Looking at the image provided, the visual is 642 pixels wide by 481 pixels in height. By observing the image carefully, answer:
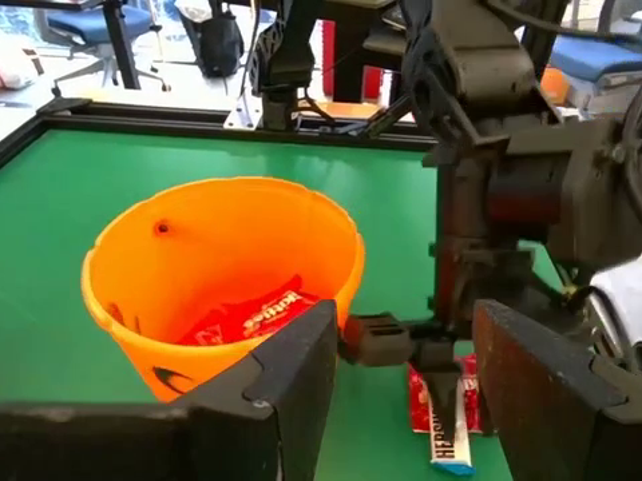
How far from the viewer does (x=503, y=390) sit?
3.14 inches

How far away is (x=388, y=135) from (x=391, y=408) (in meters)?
0.46

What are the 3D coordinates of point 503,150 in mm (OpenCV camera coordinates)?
(105, -52, 241)

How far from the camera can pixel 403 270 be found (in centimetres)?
47.3

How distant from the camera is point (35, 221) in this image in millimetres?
527

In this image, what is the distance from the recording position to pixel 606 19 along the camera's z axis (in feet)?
7.42

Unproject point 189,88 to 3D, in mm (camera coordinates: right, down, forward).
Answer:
(-881, -1022, 2987)

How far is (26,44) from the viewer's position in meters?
2.87

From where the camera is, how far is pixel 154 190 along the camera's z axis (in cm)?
58.1

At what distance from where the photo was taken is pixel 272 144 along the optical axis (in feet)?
2.24

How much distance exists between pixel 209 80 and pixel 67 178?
2785mm

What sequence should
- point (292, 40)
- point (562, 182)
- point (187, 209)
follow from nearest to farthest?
point (562, 182) < point (187, 209) < point (292, 40)

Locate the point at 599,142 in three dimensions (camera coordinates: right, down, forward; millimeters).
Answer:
(132, -47, 195)

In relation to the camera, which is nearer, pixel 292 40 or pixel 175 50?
pixel 292 40

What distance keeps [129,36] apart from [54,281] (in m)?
2.07

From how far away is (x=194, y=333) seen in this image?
0.34 metres

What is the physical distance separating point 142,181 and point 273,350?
578 mm

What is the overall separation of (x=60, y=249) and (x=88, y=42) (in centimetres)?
245.7

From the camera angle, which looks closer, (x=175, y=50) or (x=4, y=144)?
(x=4, y=144)

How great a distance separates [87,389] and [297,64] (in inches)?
18.29

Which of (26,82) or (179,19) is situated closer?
(26,82)

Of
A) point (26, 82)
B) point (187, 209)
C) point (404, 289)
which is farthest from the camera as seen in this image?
point (26, 82)

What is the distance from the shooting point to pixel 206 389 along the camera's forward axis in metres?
0.06
